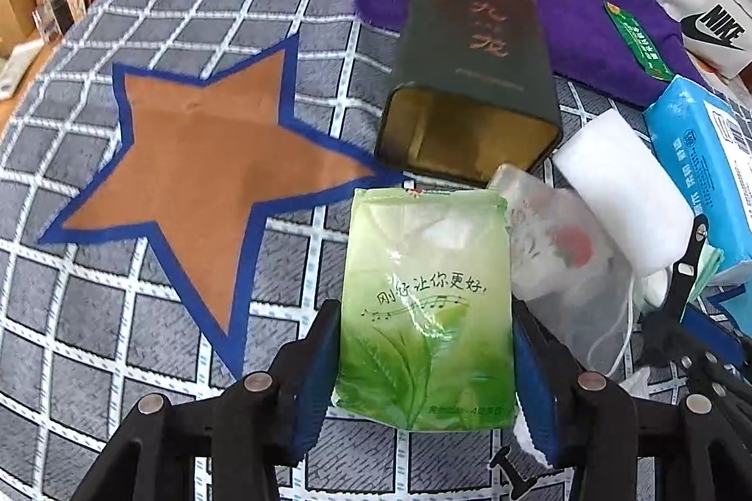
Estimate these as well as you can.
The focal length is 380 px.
Planning a pinch grasp on the green packet @ (428, 270): how wide is it?
A: 4.8 centimeters
B: 8.8 centimeters
A: 4.8 centimeters
Looking at this photo, is the green packet @ (428, 270) or the purple towel farther from where the picture was taken?
A: the purple towel
B: the green packet
A: the purple towel
From where this photo was taken, how far away is the orange star?
A: 16.7 centimeters
B: 24.9 centimeters
A: 16.7 centimeters
